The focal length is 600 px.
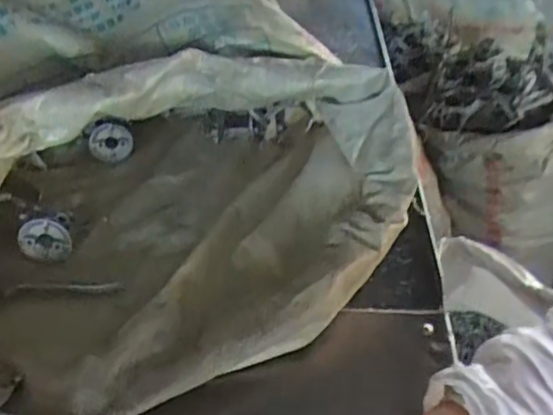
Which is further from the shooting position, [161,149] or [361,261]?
[161,149]

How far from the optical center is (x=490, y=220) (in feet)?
3.669

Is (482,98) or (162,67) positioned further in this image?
(482,98)

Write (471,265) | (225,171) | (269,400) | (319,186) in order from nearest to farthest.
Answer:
1. (269,400)
2. (319,186)
3. (225,171)
4. (471,265)

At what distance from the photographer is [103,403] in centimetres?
40.1

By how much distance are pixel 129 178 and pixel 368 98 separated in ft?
0.878

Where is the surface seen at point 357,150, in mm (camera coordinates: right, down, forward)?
(74, -52, 547)

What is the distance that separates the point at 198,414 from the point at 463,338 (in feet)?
1.648

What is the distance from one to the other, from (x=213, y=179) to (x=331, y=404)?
286 millimetres

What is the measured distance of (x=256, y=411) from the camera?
0.437 m

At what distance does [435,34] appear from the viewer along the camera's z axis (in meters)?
1.118

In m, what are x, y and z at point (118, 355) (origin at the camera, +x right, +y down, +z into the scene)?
(-0.110, 0.103, 0.427)

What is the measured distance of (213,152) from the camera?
0.666 metres

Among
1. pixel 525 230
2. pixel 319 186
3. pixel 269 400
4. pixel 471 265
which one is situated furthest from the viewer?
pixel 525 230

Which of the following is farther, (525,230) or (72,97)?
(525,230)

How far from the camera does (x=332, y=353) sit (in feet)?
1.531

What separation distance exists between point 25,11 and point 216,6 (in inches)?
7.45

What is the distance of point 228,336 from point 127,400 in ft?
0.251

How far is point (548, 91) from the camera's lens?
1.067 meters

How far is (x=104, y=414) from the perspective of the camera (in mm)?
394

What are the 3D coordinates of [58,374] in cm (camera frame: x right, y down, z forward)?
(-15.2, 11.7, 43.0)

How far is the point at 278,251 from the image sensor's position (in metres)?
0.514

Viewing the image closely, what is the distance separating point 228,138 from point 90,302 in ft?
0.862
